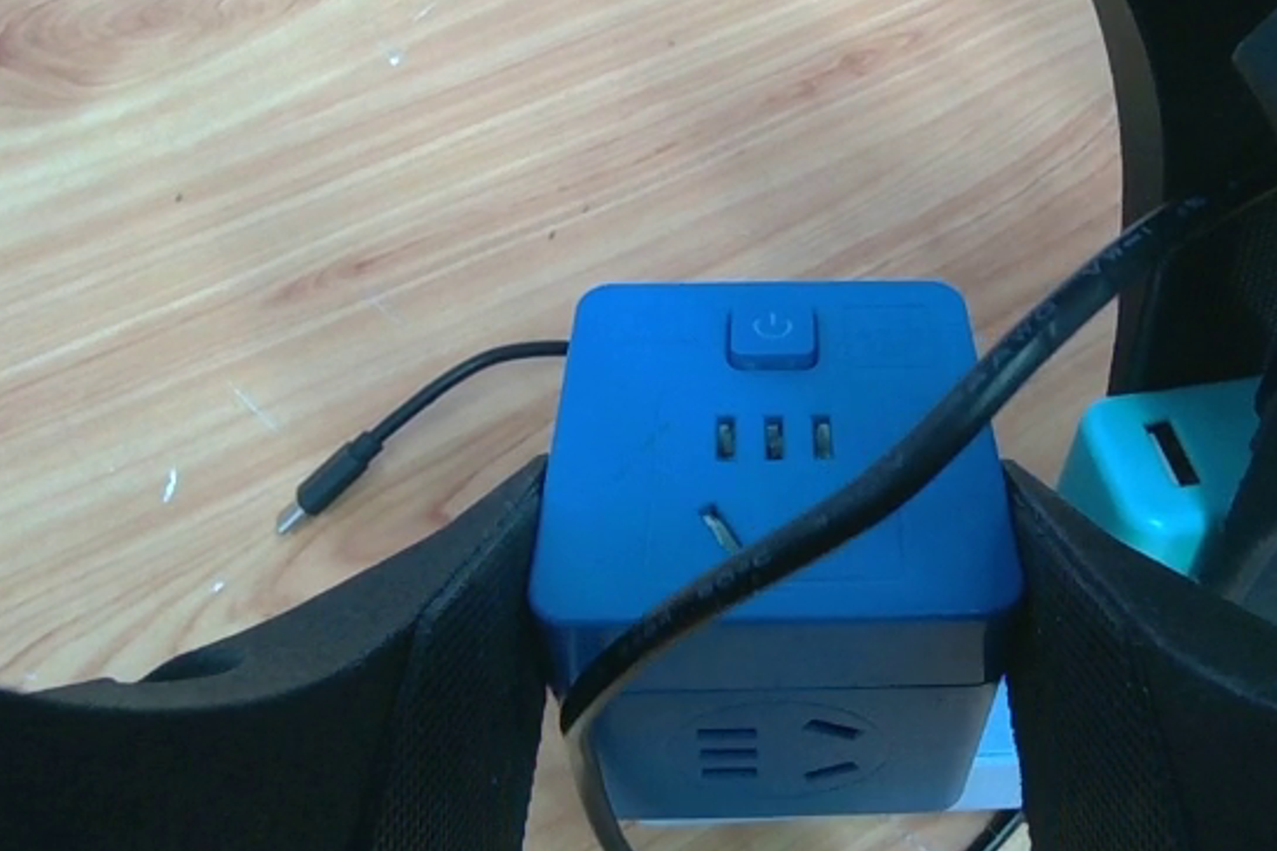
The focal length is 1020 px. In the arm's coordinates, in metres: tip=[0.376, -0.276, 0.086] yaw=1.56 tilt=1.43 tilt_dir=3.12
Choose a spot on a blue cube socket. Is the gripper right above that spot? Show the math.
Blue cube socket: at (748, 387)
Where the gripper would land: (786, 478)
Gap right in the picture ~ -0.006 m
Gap up in the picture ~ 0.004 m
Picture right, in the arm's axes = (cos(yaw), sin(yaw)) = (cos(1.56), sin(1.56)) = (0.011, 1.000)
Picture up, in the arm's axes = (-sin(yaw), cos(yaw)) = (-1.000, 0.011)
Move = gap right * picture right + gap up * picture up = -0.006 * (0.011, 1.000) + 0.004 * (-1.000, 0.011) = (-0.004, -0.006) m
Target = tip + move = (0.376, -0.276) + (-0.004, -0.006) = (0.372, -0.282) m
Distance to move = sqrt((-0.004)**2 + (-0.006)**2) = 0.007 m
Lined up (within 0.02 m)? 0.007 < 0.02, so yes
